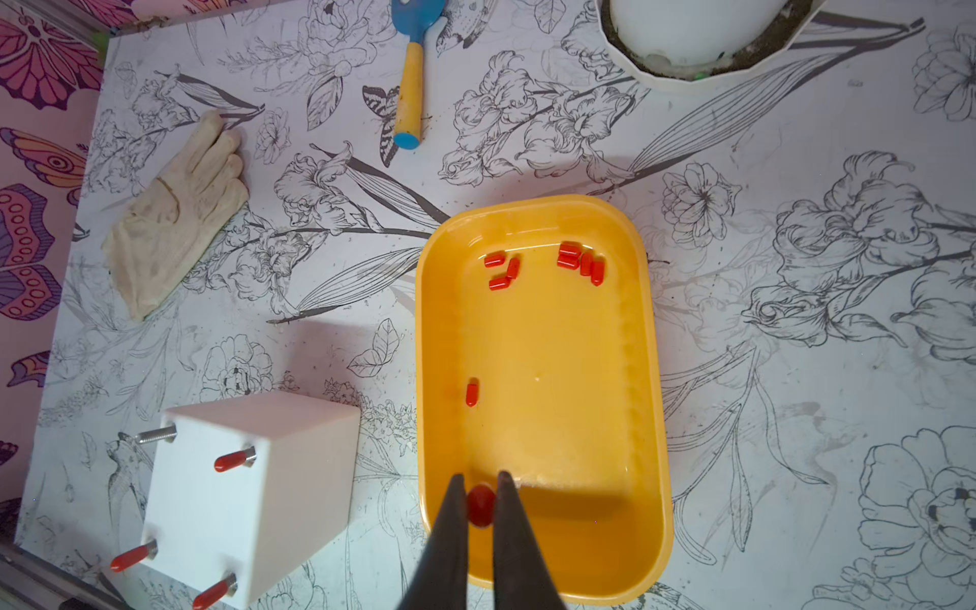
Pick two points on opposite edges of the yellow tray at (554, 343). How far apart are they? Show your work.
True span ≈ 16.5 cm
Edges: (417, 414), (661, 394)
Span in the image = sqrt((661 - 417)^2 + (414 - 394)^2) = 245 px
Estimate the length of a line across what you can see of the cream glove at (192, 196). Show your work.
True span ≈ 24.7 cm
Edges: (116, 288), (240, 140)
Span in the image = sqrt((240 - 116)^2 + (288 - 140)^2) = 193 px
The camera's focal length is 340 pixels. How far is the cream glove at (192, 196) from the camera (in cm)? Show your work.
Depth = focal length * true span / span in the image = 340 * 24.7 / 193 = 43.5 cm
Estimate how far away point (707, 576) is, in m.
0.25
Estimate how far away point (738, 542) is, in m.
0.25
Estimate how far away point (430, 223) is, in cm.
34.2
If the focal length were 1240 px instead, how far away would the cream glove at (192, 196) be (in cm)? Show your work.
Depth = focal length * true span / span in the image = 1240 * 24.7 / 193 = 158.7 cm
